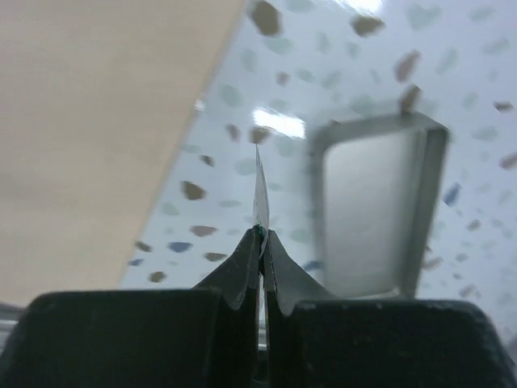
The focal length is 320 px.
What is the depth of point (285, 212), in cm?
26.3
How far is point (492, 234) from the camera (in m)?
0.305
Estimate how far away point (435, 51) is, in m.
0.206
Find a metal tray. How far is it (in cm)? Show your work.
Pixel: (376, 186)
Endpoints: (316, 206), (434, 205)
Span in pixels = sqrt((434 - 316)^2 + (206 - 205)^2) = 118 px
Physical span ≈ 9.1 cm
Depth = focal length * physical span / span in pixels = 320 * 9.1 / 118 = 24.7 cm
